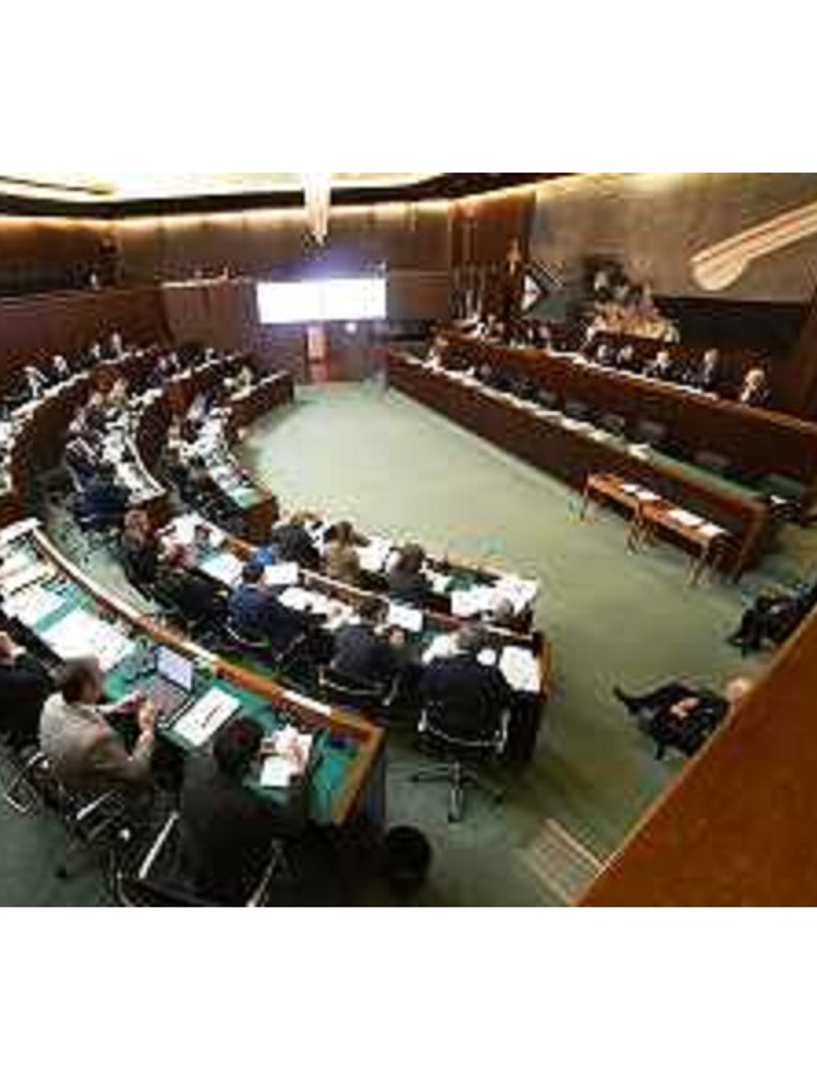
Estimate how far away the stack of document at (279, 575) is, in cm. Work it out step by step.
Endpoints: (264, 574), (299, 574)
Physical size ≈ 28.2 cm
Size in the image = 299 − 264 = 35 px
Focal length ≈ 630 px
Distance = focal length × physical size ÷ size in the image = 630 × 28.2 ÷ 35 = 507.6 cm
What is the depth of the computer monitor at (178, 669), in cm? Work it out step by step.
Endpoints: (156, 657), (195, 680)
Physical size ≈ 27.6 cm
Size in the image = √((195 − 156)² + (680 − 657)²) = 45 px
Distance = focal length × physical size ÷ size in the image = 630 × 27.6 ÷ 45 = 386.4 cm
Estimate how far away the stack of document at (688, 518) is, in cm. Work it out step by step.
Endpoints: (670, 510), (701, 525)
Physical size ≈ 36.9 cm
Size in the image = √((701 − 670)² + (525 − 510)²) = 34 px
Distance = focal length × physical size ÷ size in the image = 630 × 36.9 ÷ 34 = 683.7 cm
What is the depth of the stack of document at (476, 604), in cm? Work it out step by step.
Endpoints: (450, 601), (497, 602)
Physical size ≈ 37.4 cm
Size in the image = √((497 − 450)² + (602 − 601)²) = 47 px
Distance = focal length × physical size ÷ size in the image = 630 × 37.4 ÷ 47 = 501.3 cm
